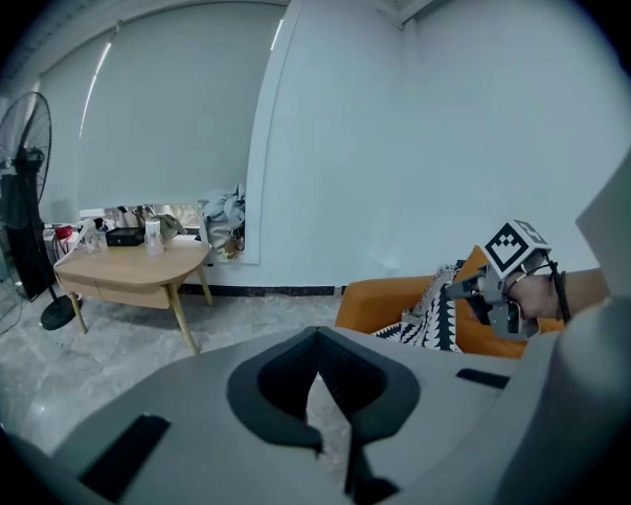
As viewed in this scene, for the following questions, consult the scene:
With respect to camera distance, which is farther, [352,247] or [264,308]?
[352,247]

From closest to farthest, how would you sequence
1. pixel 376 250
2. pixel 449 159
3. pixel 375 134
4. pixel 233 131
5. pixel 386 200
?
pixel 449 159, pixel 233 131, pixel 375 134, pixel 386 200, pixel 376 250

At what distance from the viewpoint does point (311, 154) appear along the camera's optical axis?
88.1cm

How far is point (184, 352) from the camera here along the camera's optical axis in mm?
594

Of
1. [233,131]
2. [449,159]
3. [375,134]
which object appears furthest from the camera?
[375,134]

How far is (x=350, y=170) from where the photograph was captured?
969mm

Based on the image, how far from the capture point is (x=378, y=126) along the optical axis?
0.884 metres

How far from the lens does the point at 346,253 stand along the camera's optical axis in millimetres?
1208

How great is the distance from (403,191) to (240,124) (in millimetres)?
1240

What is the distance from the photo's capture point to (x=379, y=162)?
98.8cm

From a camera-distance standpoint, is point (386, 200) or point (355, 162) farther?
point (386, 200)

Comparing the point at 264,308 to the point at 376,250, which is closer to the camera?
the point at 264,308

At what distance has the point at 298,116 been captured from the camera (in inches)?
30.40

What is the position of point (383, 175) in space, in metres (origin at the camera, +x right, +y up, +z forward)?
(0.494, 0.557, 1.029)

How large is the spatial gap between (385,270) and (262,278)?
91.1 centimetres

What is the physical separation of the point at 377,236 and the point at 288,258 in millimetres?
712

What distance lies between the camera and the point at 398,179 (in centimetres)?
105.9

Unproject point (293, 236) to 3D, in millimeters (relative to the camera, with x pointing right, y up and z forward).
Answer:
(-149, 110, 1060)

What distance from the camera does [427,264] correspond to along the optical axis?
86.8 centimetres

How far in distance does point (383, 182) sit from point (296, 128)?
0.699m

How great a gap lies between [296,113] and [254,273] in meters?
1.092

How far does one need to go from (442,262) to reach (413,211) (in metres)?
0.388

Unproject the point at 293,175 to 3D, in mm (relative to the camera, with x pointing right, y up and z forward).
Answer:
(-135, 474, 910)
